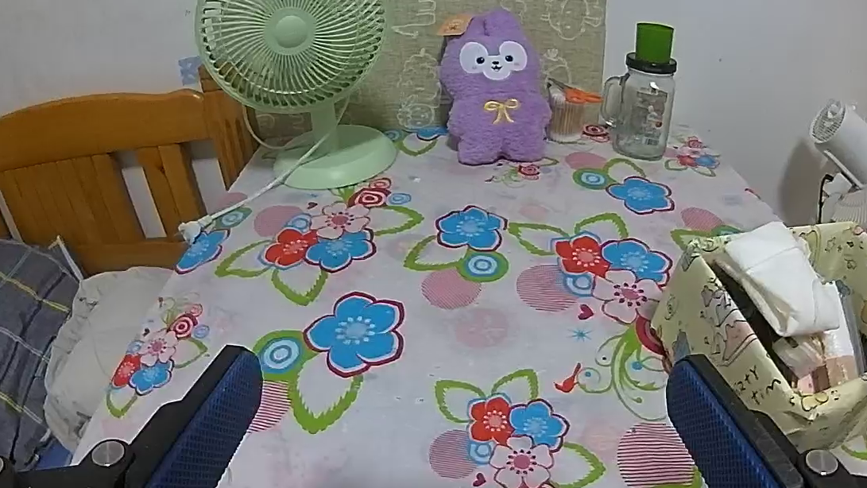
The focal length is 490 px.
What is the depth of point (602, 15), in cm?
69.2
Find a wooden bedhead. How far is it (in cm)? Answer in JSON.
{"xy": [52, 162], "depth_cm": 68.9}
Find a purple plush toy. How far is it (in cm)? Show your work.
Position in the image: (489, 69)
Edges: (452, 96), (538, 81)
Apparent size = √((538 - 452)² + (96 - 81)²) = 87 px
Actual size ≈ 11.9 cm
Distance from the camera = focal length · actual size / apparent size = 490 · 11.9 / 87 = 67.0 cm
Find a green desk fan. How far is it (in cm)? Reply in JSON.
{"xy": [290, 12], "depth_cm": 45.0}
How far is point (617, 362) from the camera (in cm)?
35.4
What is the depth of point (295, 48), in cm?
46.8
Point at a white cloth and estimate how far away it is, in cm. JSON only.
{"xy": [767, 259], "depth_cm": 28.1}
